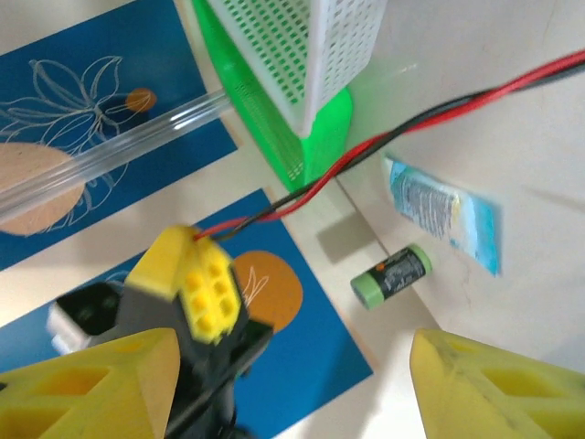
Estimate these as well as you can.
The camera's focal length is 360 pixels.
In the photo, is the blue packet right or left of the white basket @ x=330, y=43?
right
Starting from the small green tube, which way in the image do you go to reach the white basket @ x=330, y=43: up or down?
up
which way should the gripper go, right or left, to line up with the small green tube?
right
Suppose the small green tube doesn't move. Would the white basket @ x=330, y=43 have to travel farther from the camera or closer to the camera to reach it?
farther
